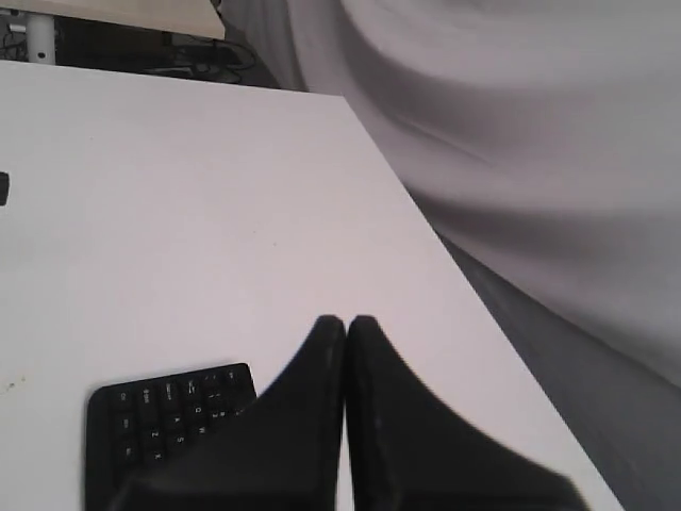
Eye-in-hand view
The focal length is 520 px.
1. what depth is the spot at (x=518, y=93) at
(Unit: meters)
About 0.886 m.
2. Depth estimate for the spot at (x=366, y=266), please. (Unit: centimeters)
About 72.2 cm.
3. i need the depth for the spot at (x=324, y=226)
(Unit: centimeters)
About 75.6 cm.
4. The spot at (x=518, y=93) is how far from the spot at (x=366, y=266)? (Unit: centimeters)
About 41.9 cm.
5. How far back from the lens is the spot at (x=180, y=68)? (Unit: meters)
About 1.773 m.
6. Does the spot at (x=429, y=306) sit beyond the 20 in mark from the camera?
Yes.
